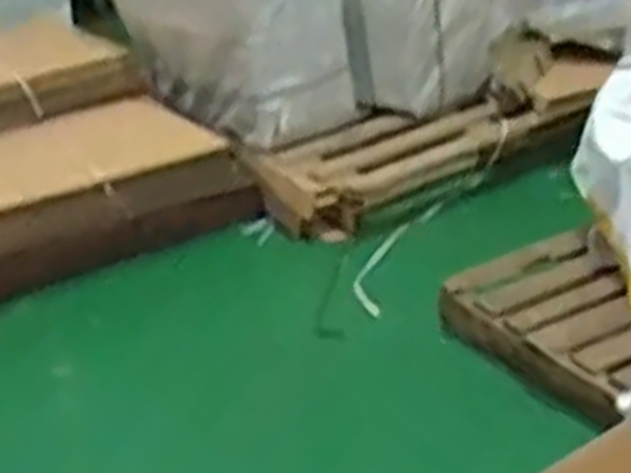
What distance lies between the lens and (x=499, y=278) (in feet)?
7.950

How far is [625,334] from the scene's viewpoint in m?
2.123

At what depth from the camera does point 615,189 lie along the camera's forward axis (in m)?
2.325

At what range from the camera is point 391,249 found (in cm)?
272.7

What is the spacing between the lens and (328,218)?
9.840ft

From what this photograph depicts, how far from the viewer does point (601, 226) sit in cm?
239.4

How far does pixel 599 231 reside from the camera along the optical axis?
2384 millimetres
